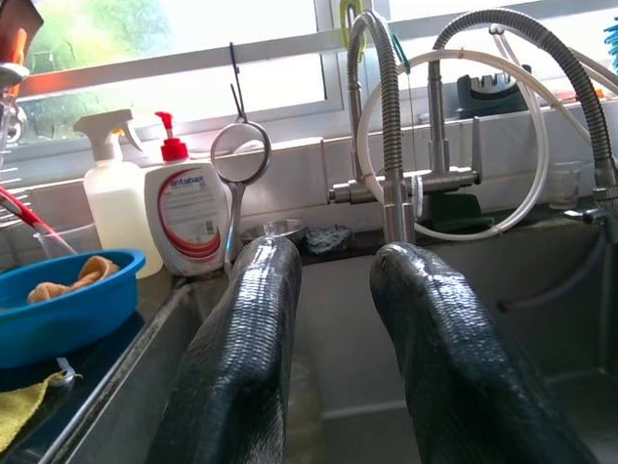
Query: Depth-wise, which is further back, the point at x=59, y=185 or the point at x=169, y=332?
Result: The point at x=59, y=185
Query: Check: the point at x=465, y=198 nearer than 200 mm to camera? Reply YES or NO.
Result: NO
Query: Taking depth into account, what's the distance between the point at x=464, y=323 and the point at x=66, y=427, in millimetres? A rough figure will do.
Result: Approx. 259 mm
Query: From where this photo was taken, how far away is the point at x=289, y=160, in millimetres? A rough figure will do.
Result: Approx. 501 mm
